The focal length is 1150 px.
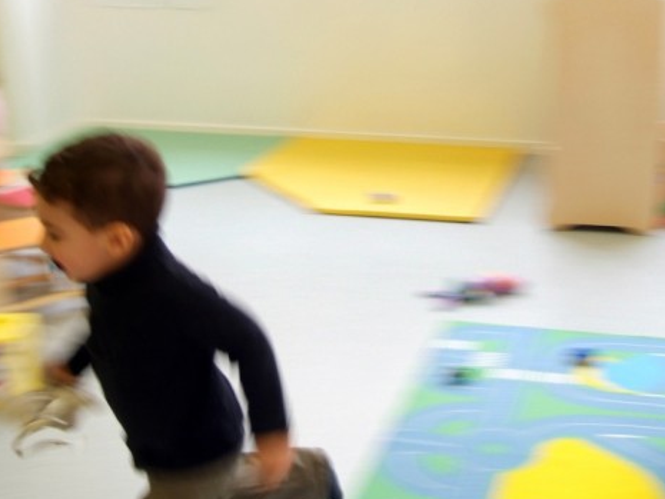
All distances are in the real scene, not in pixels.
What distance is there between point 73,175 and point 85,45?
3696mm

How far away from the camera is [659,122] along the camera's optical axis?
368 cm

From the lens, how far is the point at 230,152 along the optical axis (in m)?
4.83

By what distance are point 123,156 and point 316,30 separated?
329 centimetres

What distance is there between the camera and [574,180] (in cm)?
379

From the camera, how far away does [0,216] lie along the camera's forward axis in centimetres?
368

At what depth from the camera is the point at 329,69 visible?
492 cm

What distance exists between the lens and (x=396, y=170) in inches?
177

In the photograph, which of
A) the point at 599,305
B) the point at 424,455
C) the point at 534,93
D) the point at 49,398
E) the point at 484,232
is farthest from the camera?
the point at 534,93

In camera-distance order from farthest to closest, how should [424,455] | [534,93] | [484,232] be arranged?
[534,93] → [484,232] → [424,455]

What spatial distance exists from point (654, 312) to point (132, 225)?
1918 millimetres

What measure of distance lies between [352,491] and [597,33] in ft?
6.23

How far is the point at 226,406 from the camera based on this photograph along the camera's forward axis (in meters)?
1.86

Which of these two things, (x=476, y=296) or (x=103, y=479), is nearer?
(x=103, y=479)

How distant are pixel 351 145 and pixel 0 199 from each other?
5.50 ft

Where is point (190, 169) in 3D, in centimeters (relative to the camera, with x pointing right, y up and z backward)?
(-56, 32, -460)

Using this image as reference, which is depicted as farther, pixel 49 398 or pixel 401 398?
pixel 401 398

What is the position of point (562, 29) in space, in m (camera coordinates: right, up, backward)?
(0.74, 0.71, -3.65)

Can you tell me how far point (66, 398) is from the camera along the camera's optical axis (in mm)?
1950

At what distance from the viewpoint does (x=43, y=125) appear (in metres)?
5.07

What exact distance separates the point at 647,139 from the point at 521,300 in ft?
2.60

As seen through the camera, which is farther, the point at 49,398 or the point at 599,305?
the point at 599,305

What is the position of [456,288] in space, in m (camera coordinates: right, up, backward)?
(0.37, -0.11, -3.39)
